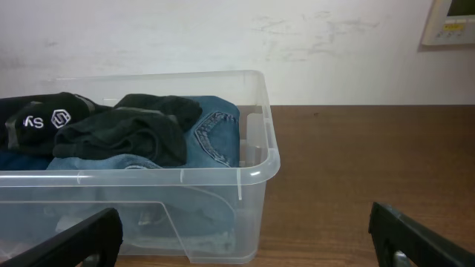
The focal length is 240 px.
How far are the tips of the gripper jaws from the container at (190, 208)? Give it in centimeters.
Answer:
13.0 centimetres
Please say if the garment at (33, 124) is on the left or right of the tool.
Answer:
left
What is the forward (approach-axis) distance from the jaw tips to the garment at (33, 124)? Give it in centimeters.
Answer:
17.1 centimetres
